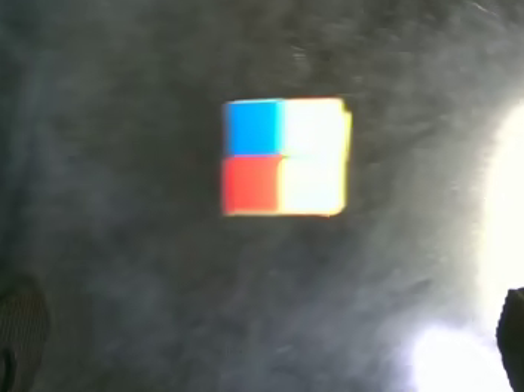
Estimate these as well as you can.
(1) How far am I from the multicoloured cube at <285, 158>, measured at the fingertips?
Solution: 122 mm
